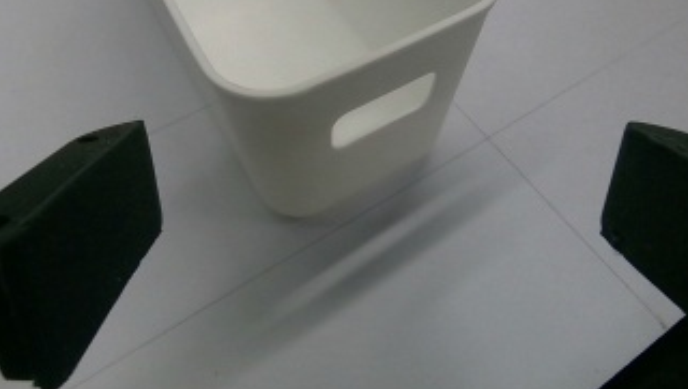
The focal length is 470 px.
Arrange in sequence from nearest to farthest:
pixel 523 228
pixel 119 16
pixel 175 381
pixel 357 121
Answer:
pixel 175 381 → pixel 523 228 → pixel 357 121 → pixel 119 16

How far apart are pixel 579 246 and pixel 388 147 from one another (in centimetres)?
9.5

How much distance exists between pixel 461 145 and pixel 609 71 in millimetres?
96

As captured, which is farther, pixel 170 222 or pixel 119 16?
pixel 119 16

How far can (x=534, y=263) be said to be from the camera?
7.75 inches

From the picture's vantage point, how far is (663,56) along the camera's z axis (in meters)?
0.247

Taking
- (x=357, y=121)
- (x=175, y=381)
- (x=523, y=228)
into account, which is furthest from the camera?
(x=357, y=121)

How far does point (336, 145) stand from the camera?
16.0 cm

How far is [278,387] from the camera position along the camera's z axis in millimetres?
177

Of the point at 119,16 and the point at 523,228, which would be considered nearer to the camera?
the point at 523,228

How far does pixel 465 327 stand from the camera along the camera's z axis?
0.185 meters

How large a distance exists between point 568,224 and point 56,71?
0.269 metres

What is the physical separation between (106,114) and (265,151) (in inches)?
5.16

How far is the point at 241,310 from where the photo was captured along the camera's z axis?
7.49 inches

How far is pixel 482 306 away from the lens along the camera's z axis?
18.9 centimetres

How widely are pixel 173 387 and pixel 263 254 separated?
60mm

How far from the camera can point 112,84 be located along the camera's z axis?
24.4 cm

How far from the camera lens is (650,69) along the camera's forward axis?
0.798 feet

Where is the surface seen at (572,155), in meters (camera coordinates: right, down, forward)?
(0.110, -0.019, 0.220)

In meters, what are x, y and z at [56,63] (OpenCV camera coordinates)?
(-0.156, -0.071, 0.252)

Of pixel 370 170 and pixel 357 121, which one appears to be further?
pixel 357 121

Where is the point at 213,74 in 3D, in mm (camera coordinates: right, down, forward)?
(-35, -32, 125)

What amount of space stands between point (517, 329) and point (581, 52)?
158 mm
